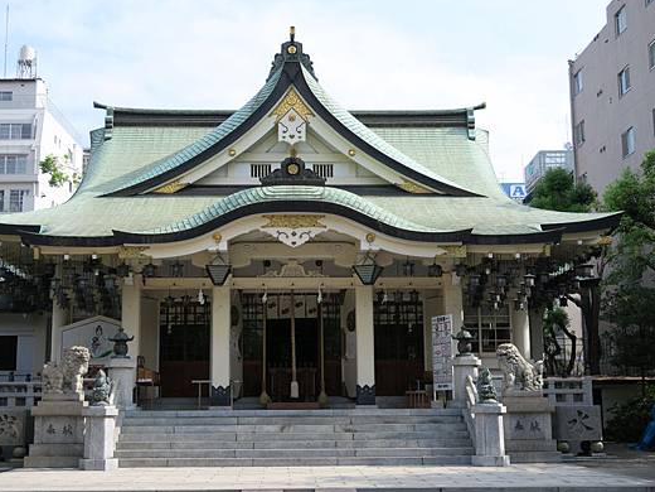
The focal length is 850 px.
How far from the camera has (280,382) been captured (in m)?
22.3

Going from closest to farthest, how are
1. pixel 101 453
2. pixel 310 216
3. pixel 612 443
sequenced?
pixel 101 453, pixel 310 216, pixel 612 443

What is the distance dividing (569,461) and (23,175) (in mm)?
47476

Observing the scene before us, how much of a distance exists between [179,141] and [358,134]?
22.8ft

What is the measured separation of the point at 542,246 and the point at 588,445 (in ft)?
14.7

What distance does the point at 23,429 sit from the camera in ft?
58.0

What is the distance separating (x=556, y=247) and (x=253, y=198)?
7744 millimetres

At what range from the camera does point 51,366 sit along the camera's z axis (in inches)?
682

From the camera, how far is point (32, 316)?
80.7 feet

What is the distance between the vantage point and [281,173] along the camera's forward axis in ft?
65.4

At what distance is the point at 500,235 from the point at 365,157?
4769mm

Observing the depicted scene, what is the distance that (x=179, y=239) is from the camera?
19.2 m

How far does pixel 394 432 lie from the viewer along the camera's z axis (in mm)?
17507

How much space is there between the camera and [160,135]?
26.9 metres

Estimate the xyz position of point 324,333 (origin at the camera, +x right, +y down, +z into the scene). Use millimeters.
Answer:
(-85, 2347, 22882)

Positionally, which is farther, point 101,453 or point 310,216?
point 310,216

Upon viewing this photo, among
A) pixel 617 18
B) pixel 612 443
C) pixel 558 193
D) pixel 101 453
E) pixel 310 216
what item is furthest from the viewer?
pixel 617 18

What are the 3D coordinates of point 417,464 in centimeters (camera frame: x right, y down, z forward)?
(172, 417, 1633)

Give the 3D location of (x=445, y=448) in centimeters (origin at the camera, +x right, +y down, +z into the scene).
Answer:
(232, 398, 1685)

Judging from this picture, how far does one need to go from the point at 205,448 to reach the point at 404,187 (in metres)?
9.35

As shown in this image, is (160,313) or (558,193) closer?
(160,313)

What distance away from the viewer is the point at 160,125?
27.2 metres
